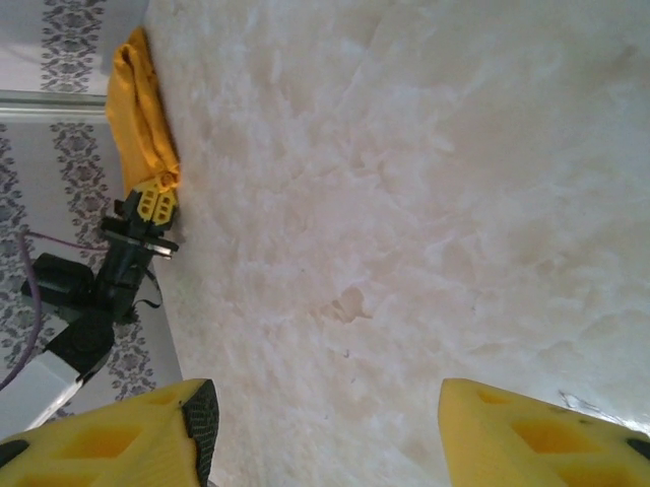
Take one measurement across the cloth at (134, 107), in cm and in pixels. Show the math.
Real span ≈ 17.1 cm
Edges: (120, 46), (151, 178)
Span in pixels = √((151 - 120)² + (178 - 46)²) = 136 px
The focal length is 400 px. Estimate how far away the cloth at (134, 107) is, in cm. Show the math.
Depth = focal length × real span / span in pixels = 400 × 17.1 / 136 = 50.3 cm
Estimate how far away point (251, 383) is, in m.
0.486
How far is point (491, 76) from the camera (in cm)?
19.6
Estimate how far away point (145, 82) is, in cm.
52.0
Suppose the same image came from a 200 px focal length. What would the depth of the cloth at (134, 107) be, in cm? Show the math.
Depth = focal length × real span / span in pixels = 200 × 17.1 / 136 = 25.1 cm
